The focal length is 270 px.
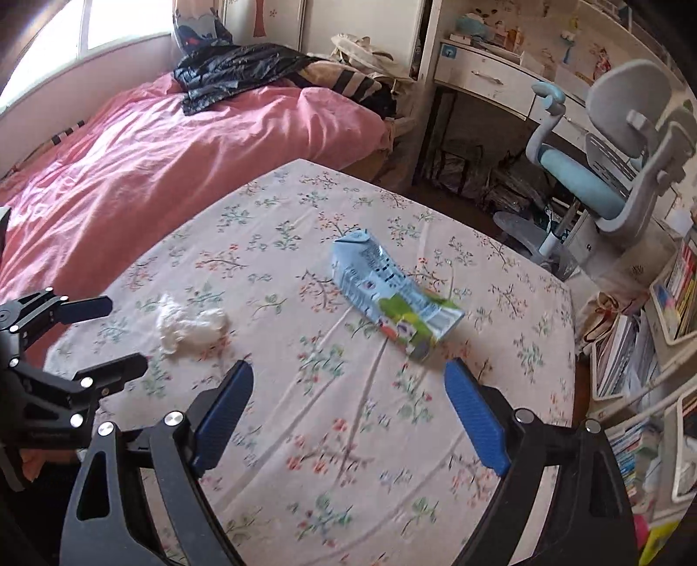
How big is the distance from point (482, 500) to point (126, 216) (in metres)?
0.470

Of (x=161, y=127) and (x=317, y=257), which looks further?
(x=161, y=127)

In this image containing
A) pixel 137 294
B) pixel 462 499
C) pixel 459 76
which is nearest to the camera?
pixel 462 499

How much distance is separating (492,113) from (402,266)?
4.865 ft

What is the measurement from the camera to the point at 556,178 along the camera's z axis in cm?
50.2

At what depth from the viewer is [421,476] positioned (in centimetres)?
15.5

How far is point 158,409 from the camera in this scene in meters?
0.157

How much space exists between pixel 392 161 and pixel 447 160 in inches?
14.94

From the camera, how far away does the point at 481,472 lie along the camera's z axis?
0.155 meters

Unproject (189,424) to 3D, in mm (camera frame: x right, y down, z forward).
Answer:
(-49, 40, 64)

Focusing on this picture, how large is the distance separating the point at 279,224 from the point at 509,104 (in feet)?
3.408

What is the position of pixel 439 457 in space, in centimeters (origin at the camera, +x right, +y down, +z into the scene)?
(6.8, 12.4, 16.5)

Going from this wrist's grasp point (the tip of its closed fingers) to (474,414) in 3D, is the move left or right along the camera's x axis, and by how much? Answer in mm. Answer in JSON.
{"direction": "right", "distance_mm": 43}

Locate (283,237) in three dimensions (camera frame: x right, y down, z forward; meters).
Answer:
(-0.073, -0.062, 0.293)

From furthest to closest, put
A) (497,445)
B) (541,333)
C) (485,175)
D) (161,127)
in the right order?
1. (485,175)
2. (161,127)
3. (541,333)
4. (497,445)

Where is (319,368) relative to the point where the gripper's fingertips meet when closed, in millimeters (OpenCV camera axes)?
(-24, 24, 75)

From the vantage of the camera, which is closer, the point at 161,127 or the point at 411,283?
the point at 411,283

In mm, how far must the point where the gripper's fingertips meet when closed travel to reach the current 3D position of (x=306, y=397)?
79

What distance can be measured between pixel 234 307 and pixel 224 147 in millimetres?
292

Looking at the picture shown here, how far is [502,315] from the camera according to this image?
0.259m

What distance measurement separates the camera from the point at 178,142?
1.104ft

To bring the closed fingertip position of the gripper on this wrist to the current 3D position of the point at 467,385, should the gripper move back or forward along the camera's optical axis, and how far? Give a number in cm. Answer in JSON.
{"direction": "back", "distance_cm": 4.0}

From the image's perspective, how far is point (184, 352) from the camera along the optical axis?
0.192 m

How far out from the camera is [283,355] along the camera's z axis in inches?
8.16

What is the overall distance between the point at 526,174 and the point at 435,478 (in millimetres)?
1557

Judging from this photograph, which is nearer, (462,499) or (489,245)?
(462,499)

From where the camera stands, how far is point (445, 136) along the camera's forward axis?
129.7 cm
